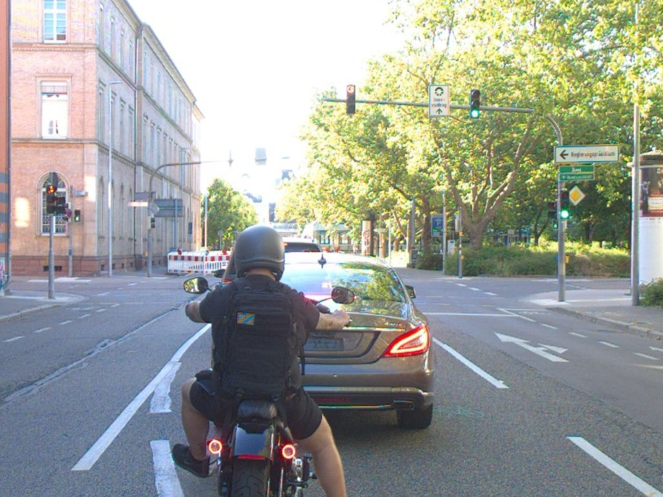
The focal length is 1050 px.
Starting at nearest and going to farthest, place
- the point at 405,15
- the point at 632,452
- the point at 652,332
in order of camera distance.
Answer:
1. the point at 632,452
2. the point at 652,332
3. the point at 405,15

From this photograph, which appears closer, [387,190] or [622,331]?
[622,331]

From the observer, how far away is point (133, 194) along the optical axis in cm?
5957

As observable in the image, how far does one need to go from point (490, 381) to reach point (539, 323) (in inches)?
413

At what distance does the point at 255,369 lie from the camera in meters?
4.89

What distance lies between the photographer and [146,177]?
205ft

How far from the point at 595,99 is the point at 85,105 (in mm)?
24567

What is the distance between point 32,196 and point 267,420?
4539 cm

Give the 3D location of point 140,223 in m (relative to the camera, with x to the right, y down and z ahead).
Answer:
(-11.05, -1.41, 60.34)

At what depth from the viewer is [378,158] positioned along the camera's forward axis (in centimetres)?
7055

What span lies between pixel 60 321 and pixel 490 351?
10.2m

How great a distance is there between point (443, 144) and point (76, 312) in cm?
3707

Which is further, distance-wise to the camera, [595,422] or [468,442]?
[595,422]

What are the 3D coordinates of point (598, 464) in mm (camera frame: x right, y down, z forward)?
(1913, 1477, 7553)

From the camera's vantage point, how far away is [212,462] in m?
5.59

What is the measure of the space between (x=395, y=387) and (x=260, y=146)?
44517mm

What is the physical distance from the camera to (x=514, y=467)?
738 centimetres

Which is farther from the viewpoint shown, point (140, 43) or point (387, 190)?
point (387, 190)

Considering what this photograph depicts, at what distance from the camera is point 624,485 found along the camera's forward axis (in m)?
6.91

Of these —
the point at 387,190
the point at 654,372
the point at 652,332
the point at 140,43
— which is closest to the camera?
the point at 654,372

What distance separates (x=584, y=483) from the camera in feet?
23.2

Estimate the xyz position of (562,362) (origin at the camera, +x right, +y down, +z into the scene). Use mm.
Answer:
(3160, 1489, 14433)

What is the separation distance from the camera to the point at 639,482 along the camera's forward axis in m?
7.06
